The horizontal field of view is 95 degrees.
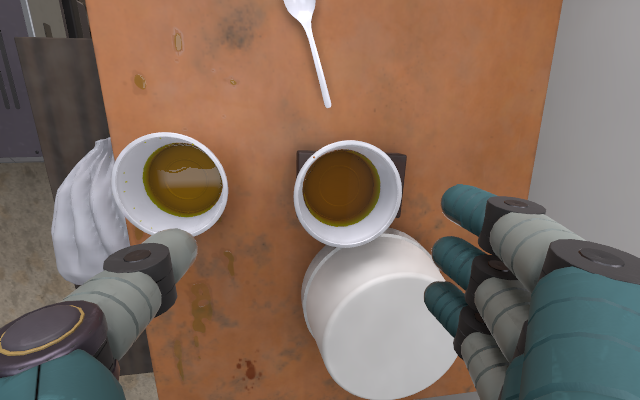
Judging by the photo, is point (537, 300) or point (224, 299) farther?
point (224, 299)

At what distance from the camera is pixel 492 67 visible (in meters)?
0.39

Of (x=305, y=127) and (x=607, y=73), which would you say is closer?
(x=305, y=127)

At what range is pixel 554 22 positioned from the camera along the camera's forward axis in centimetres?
38.5

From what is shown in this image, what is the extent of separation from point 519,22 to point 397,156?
237mm

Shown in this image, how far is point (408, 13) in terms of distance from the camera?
1.178 ft

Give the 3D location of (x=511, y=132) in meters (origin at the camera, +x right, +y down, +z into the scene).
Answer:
(0.272, -0.096, 0.416)

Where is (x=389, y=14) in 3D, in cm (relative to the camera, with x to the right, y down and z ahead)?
(8.5, -22.6, 35.6)

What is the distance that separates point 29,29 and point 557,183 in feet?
3.98

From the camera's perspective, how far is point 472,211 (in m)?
0.16

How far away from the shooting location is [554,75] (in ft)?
1.88

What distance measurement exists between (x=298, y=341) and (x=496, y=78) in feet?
1.55

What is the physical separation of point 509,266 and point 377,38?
0.33m

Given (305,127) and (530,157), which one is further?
(530,157)

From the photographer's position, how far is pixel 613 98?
1.552ft

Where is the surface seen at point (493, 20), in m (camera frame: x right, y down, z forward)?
(0.222, -0.229, 0.374)

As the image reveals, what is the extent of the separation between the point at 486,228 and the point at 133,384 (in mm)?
1634

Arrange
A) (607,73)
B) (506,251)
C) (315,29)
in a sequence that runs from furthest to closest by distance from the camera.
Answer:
(607,73)
(315,29)
(506,251)

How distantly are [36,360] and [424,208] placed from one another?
41.5cm

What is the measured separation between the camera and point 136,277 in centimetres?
14.3

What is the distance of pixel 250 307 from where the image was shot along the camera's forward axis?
1.412 feet

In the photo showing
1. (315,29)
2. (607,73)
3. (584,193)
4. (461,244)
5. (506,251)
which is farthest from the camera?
(584,193)

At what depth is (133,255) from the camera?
0.520ft
